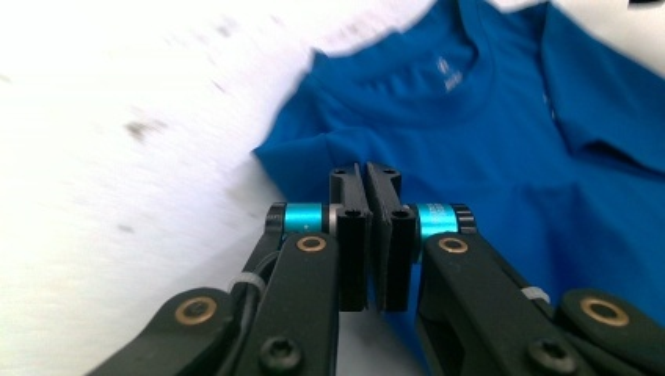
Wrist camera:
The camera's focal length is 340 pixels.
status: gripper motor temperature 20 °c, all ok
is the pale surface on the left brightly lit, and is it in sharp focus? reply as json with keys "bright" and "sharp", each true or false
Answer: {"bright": true, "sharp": false}
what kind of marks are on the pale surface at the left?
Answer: faint, dark blotchy spots
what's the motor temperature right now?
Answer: 20 °c
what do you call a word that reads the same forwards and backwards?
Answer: it's called a palindrome.
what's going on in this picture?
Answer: a black robotic gripper with its jaws together is in front of a blue shirt lying on a whitish surface with some marks.
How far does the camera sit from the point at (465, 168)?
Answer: 16.1 cm.
